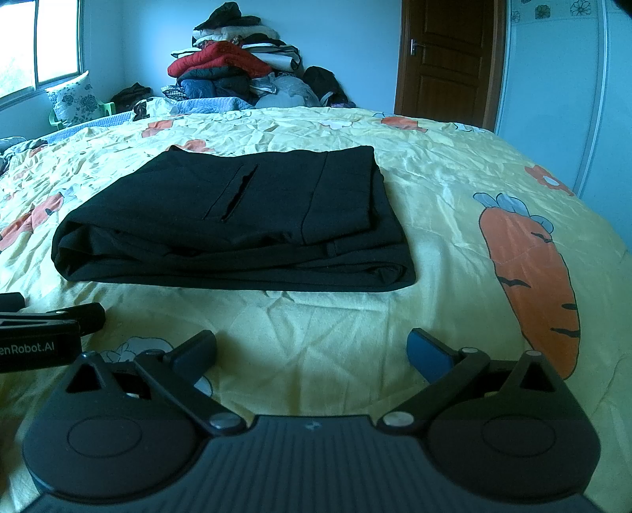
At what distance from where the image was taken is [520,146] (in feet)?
3.048

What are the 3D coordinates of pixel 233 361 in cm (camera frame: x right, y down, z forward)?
(-3.9, 4.7, 13.4)

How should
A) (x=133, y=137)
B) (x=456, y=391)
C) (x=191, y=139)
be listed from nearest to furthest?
(x=456, y=391), (x=191, y=139), (x=133, y=137)

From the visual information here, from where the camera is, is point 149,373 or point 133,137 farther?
point 133,137

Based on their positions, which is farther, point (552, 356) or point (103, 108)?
point (103, 108)

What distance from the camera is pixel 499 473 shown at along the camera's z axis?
0.114ft

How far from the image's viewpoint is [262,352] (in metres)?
0.138

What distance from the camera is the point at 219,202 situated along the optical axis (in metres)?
0.201

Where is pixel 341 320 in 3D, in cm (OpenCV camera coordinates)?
(1.5, 2.9, 15.4)

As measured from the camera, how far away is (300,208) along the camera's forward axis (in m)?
0.194

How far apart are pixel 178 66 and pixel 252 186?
2.123 m

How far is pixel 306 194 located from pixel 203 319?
0.113 meters

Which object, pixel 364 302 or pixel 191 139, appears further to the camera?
pixel 191 139

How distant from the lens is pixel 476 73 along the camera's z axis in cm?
176.1

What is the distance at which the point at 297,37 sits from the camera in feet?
6.159

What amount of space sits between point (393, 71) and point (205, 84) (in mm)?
1473

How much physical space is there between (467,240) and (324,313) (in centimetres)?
13.7

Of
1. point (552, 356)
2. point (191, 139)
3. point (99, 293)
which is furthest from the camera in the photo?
point (191, 139)

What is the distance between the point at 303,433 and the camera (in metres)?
0.053

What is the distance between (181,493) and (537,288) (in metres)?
0.229

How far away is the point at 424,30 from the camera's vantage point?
1.654m

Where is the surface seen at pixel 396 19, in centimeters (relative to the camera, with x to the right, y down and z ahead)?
(66.3, -196.9, 168.5)

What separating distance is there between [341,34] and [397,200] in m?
2.385
